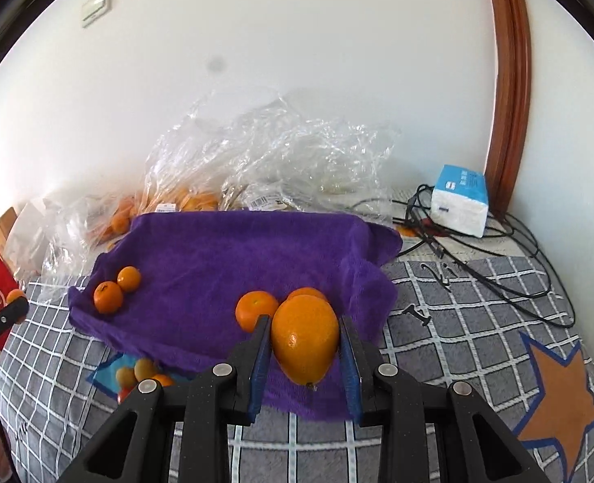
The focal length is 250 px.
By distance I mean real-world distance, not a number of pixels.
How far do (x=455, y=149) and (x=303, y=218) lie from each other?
0.353 m

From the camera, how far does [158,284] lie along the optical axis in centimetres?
27.9

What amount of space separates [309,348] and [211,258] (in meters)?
0.248

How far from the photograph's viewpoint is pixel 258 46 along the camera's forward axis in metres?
0.321

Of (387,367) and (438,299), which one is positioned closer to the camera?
(387,367)

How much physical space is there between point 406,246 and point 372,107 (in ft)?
0.819

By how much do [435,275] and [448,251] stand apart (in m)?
0.051

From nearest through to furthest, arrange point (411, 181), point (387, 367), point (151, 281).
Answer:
point (387, 367) → point (151, 281) → point (411, 181)

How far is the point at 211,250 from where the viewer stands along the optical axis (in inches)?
12.68

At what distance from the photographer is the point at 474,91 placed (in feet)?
1.066

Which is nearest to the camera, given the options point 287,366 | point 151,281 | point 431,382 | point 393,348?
point 287,366

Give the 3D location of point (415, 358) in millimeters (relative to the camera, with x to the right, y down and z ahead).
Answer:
(100, 98, 178)

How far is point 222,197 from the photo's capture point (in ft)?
1.290

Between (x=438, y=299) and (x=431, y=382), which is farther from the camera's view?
(x=438, y=299)

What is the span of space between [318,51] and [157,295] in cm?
43.1

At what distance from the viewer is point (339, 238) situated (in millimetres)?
296

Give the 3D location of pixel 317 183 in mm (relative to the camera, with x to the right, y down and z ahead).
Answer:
(32, -91, 383)

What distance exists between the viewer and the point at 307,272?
276mm

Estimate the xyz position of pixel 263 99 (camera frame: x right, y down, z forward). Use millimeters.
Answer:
(-58, -239, 372)

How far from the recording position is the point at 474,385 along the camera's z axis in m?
0.146

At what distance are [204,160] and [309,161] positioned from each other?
0.590ft

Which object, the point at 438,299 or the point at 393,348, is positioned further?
the point at 438,299

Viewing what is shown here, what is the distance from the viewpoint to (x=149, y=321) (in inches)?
9.20
